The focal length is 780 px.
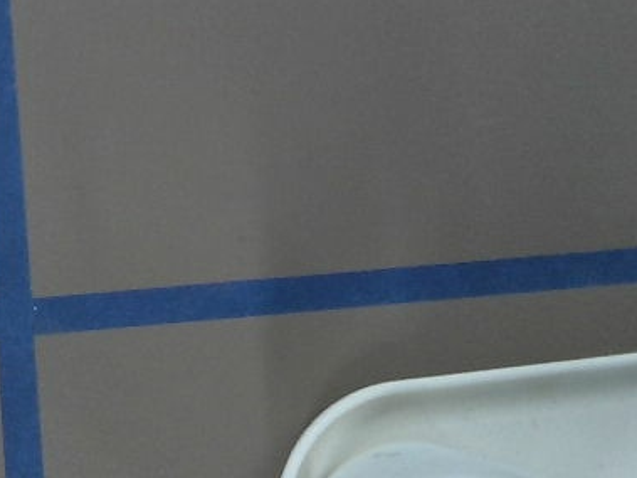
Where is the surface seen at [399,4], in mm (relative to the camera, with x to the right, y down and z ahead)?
(22, -66, 223)

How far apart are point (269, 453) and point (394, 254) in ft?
0.210

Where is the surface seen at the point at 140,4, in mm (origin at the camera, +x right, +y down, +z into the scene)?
(-49, -65, 213)

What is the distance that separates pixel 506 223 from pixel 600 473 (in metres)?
0.073

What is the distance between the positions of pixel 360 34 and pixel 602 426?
127 millimetres

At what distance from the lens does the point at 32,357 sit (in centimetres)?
20.4

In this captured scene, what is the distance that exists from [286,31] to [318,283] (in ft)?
0.232

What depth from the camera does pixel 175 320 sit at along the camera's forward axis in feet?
0.688

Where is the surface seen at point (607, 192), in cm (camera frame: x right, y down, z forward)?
(8.1, -1.3, 22.9)

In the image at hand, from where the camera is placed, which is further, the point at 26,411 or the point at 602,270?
the point at 602,270

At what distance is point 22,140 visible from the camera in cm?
20.6

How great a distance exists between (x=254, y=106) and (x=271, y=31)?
0.022 meters

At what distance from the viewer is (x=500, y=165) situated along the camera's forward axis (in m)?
0.225

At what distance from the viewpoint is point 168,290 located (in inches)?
8.26

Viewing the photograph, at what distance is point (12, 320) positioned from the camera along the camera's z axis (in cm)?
20.4

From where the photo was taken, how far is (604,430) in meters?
0.222

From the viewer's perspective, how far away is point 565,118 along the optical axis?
22.8 centimetres

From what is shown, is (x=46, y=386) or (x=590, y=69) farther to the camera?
(x=590, y=69)

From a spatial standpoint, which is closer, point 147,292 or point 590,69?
point 147,292

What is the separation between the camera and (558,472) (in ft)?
0.719

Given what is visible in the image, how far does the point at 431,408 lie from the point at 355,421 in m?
0.021
